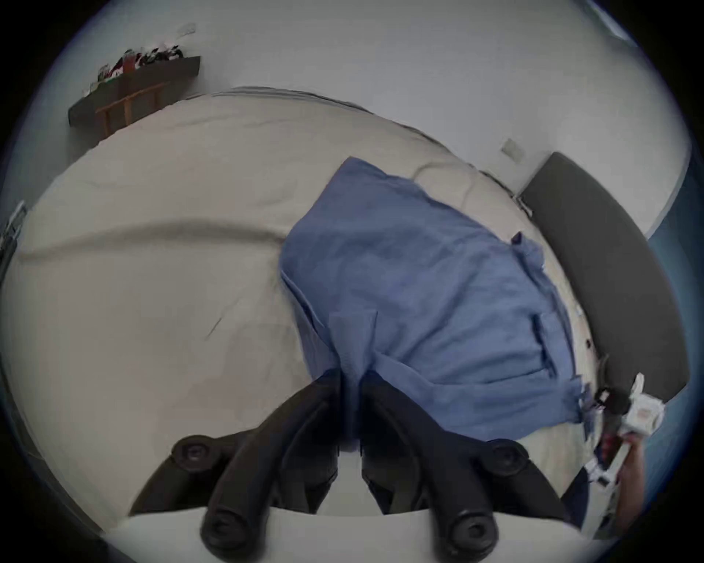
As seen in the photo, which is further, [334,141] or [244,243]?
[334,141]

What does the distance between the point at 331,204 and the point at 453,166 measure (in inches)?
32.40

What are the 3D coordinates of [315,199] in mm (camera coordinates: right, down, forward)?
(-53, -121, 286)

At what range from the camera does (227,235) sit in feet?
0.67

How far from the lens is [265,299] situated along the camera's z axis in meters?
0.18

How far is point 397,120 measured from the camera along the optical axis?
0.91 metres

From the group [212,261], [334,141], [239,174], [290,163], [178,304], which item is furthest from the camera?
[334,141]

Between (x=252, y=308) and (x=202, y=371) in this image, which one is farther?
(x=252, y=308)

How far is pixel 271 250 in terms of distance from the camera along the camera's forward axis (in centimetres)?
21.4

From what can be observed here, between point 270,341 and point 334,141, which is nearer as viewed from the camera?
point 270,341

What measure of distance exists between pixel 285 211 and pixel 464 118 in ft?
4.02

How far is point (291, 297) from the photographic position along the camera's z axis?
0.19 m

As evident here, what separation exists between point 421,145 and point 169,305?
1.08 m

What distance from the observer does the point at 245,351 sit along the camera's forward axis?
0.15m

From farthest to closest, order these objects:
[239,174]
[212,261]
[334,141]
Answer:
[334,141] → [239,174] → [212,261]

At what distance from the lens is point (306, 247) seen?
0.23 meters

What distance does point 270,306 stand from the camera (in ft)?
0.60

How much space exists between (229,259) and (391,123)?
1.18 meters

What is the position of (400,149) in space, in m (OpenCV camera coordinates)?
(0.169, -0.460, 0.616)

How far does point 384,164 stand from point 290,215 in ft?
1.13

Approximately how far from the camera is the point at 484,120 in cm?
78.5

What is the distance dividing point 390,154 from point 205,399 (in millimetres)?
669

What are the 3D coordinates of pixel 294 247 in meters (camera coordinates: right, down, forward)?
(-0.064, -0.038, 0.223)
